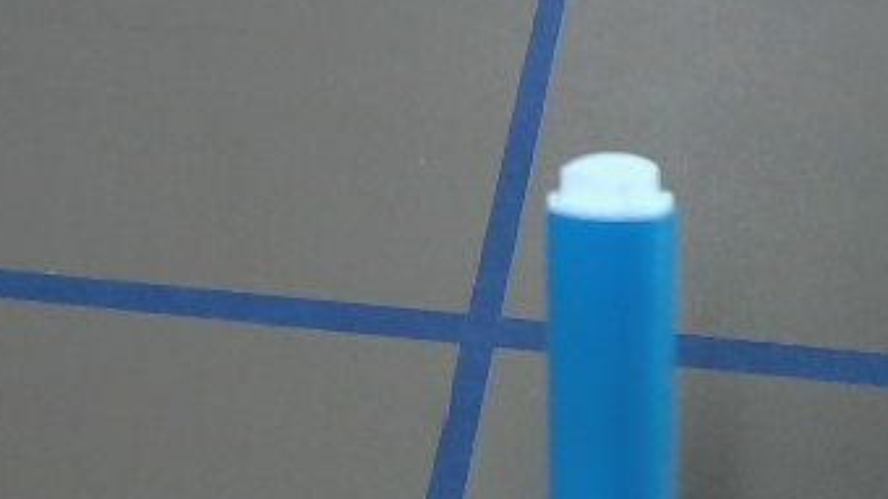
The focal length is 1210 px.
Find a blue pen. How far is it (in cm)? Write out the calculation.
Pixel: (612, 259)
Edges: (549, 436), (675, 436)
Apparent size = 675 − 549 = 126 px
Actual size ≈ 1.5 cm
Distance from the camera = focal length × actual size ÷ apparent size = 1210 × 1.5 ÷ 126 = 14.4 cm
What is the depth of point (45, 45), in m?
0.462
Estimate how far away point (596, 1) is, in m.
0.441
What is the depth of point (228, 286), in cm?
38.0
